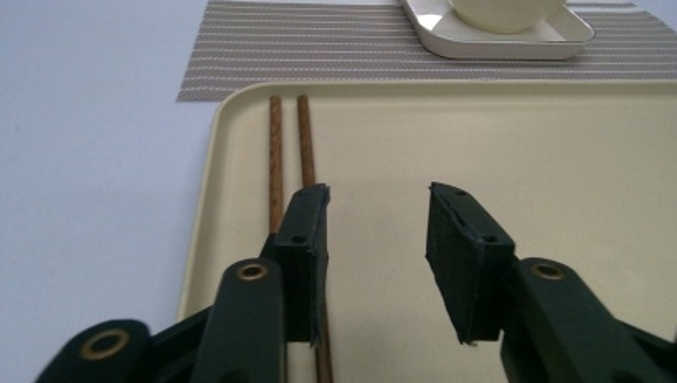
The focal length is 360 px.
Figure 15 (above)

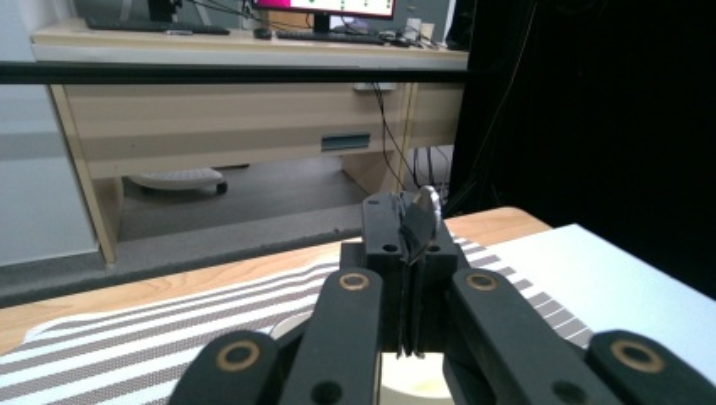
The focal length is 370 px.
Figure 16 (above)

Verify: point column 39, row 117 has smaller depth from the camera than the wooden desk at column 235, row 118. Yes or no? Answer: Yes
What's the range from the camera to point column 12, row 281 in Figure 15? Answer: Approximately 143 mm
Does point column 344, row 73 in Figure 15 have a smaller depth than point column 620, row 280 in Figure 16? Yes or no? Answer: Yes
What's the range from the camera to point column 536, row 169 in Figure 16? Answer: Approximately 1336 mm
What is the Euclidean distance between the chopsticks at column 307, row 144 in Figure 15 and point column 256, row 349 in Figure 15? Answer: Approximately 153 mm
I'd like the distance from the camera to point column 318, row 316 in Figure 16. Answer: Approximately 62 mm
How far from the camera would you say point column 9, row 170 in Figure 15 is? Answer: Approximately 181 mm
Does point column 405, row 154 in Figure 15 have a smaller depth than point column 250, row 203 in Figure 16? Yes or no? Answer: Yes
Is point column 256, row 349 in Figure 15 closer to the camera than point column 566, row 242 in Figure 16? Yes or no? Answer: Yes
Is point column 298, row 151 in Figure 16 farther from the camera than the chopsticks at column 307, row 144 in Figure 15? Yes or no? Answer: Yes
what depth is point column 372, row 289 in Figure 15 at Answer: Approximately 149 mm
